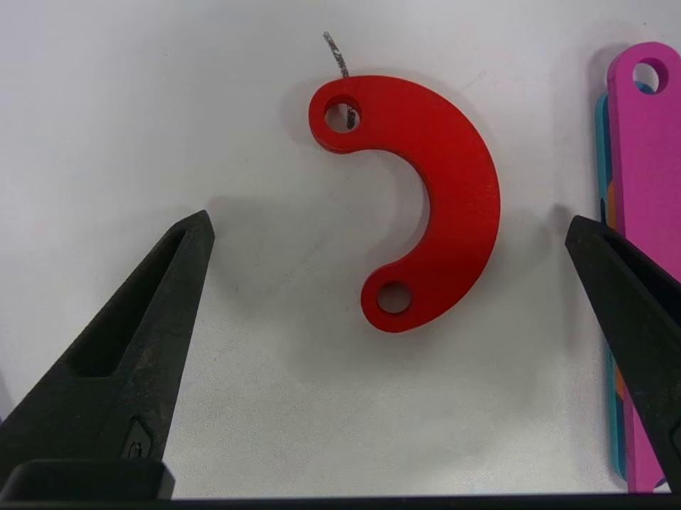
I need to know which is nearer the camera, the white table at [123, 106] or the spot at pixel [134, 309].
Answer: The spot at pixel [134, 309].
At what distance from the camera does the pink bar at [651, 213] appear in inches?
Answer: 4.7 in.
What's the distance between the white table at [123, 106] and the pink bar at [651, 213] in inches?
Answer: 5.7 in.
